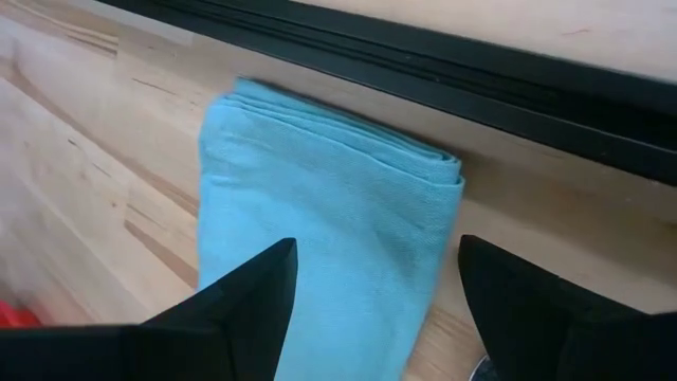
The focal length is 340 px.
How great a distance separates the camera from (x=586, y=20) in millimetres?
85

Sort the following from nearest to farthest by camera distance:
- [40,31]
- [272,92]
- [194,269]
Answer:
[272,92], [194,269], [40,31]

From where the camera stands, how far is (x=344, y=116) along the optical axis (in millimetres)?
129

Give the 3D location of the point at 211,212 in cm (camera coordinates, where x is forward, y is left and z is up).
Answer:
(16.8, 6.6, -1.0)

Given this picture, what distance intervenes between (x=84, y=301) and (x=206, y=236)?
0.677 ft

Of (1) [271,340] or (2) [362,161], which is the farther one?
(2) [362,161]

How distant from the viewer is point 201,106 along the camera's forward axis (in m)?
0.180

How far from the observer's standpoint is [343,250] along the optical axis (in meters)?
0.133

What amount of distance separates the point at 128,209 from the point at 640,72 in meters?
0.270

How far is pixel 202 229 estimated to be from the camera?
173 millimetres

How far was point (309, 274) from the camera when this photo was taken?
14.4 cm

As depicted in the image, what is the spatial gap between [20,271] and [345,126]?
0.444m

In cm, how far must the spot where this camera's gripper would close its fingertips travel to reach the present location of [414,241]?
1.3

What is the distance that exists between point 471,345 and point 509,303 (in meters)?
0.050

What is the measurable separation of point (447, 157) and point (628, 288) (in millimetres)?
61

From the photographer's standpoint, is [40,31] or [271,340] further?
[40,31]

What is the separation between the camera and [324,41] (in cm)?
12.6

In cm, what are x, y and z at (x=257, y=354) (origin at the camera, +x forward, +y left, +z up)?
(7.1, 1.8, -3.4)

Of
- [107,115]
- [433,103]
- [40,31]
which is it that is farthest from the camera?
[40,31]

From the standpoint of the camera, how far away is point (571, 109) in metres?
0.087

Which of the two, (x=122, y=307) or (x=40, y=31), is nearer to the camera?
(x=122, y=307)

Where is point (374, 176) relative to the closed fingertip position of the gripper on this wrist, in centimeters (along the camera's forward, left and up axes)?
(0.8, 0.0, 2.4)

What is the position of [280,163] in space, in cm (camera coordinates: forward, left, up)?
(14.2, 2.6, 1.2)

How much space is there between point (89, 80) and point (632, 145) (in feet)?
1.007

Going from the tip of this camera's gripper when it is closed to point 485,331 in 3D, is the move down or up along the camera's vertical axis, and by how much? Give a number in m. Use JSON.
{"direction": "down", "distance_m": 0.018}

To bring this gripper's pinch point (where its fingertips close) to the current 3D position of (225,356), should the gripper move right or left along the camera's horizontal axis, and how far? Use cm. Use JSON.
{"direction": "left", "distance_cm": 3.0}

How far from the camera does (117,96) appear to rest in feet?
0.735
